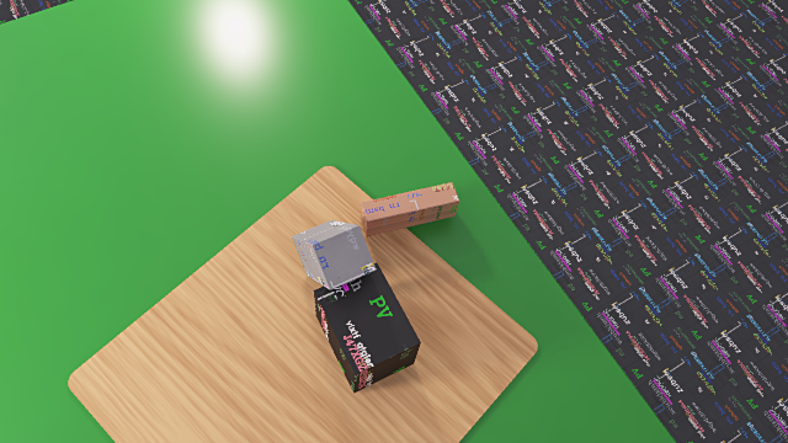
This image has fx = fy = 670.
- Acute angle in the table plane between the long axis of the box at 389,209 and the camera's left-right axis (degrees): 17
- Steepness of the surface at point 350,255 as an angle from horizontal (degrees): 33
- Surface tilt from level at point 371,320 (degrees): 0
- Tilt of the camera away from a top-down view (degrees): 28
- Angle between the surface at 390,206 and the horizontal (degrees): 0
